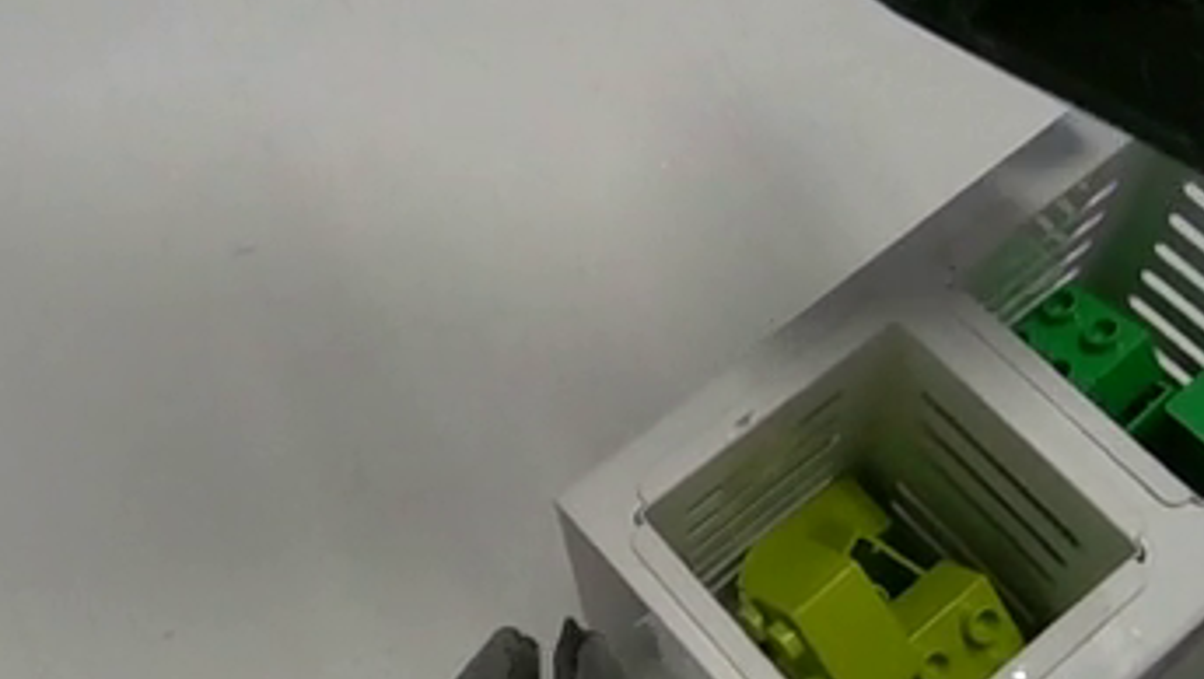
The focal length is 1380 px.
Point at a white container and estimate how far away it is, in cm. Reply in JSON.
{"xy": [904, 383], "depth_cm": 32.3}
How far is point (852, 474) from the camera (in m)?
0.379
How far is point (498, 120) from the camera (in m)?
0.507
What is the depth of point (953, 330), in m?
0.305
